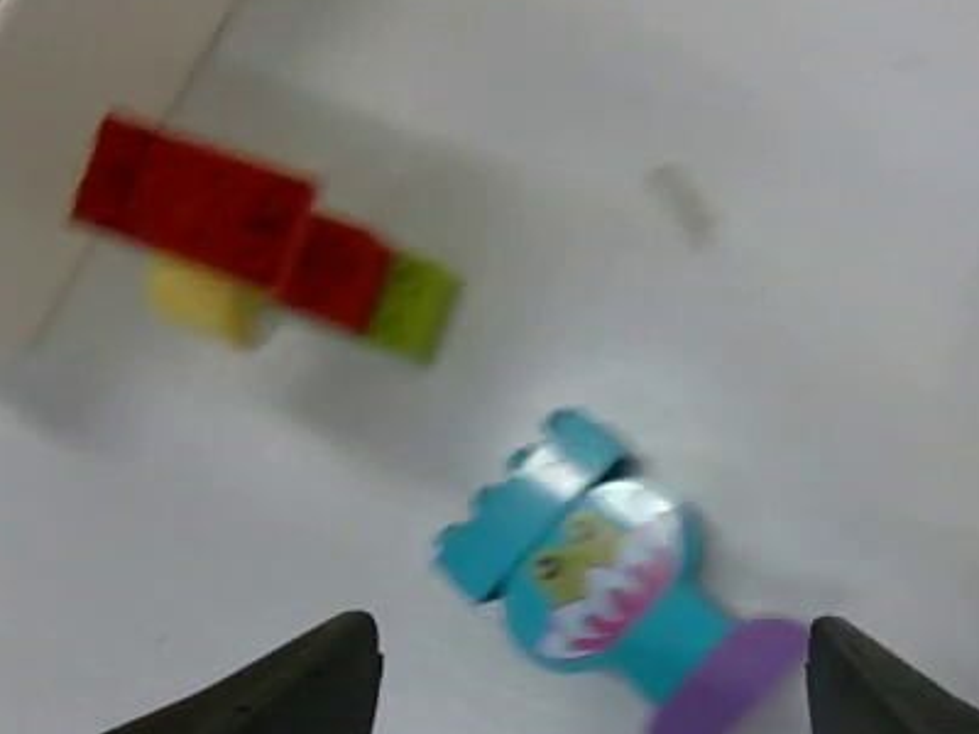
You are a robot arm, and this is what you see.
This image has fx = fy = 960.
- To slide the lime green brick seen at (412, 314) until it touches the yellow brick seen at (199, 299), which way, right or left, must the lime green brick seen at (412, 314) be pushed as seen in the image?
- Left
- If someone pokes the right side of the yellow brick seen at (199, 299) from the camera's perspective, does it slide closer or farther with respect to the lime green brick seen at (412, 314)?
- Farther
